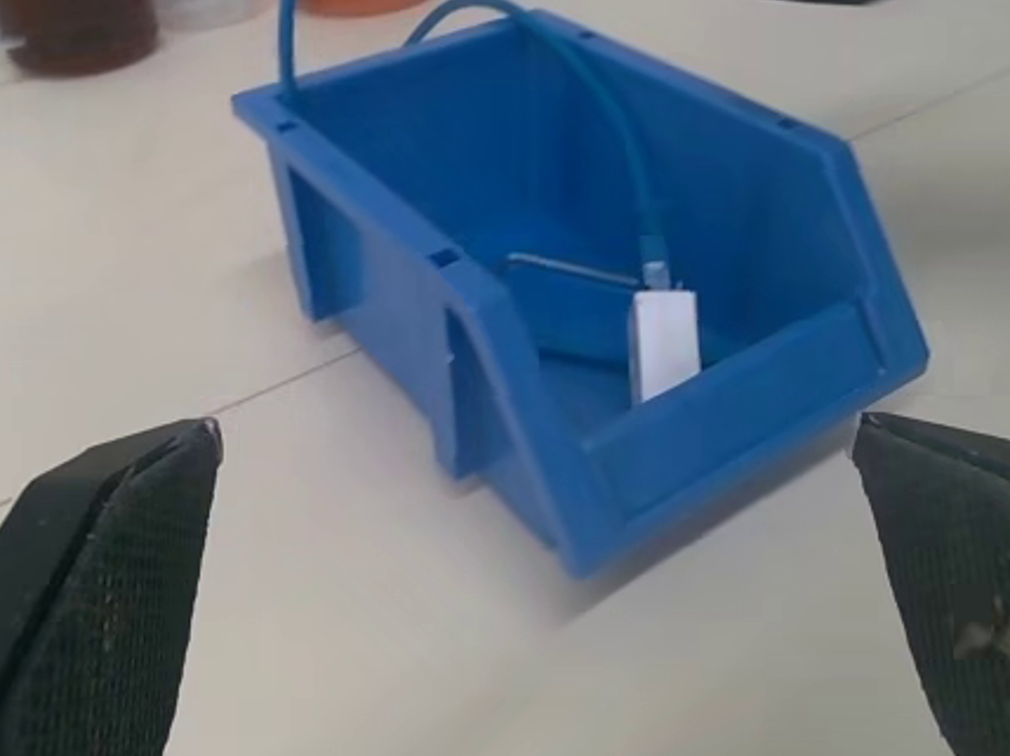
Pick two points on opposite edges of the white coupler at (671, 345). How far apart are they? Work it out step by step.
Actual size ≈ 2.0 cm
Endpoints: (632, 347), (698, 345)
Size in pixels = √((698 − 632)² + (347 − 345)²) = 66 px
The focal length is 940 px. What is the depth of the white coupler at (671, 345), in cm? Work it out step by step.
Distance from the camera = focal length × actual size ÷ size in pixels = 940 × 2.0 ÷ 66 = 28.5 cm
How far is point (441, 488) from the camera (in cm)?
29.4
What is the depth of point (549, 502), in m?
0.230
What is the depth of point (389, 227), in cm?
25.6
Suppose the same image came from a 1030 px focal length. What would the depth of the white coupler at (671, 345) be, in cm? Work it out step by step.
Distance from the camera = focal length × actual size ÷ size in pixels = 1030 × 2.0 ÷ 66 = 31.2 cm
